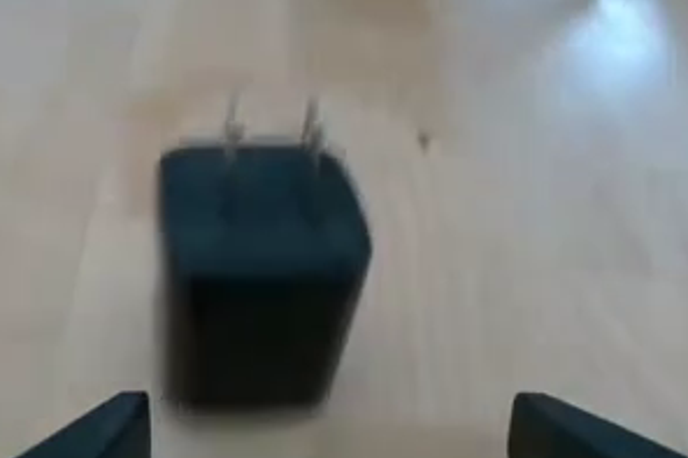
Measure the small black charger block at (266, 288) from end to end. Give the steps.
Actual size ≈ 4.5 cm
Edges: (261, 144), (271, 407)
Size in the image = √((271 - 261)² + (407 - 144)²) = 263 px
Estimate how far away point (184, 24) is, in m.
0.231
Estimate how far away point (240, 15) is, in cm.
23.8
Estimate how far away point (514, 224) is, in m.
0.180
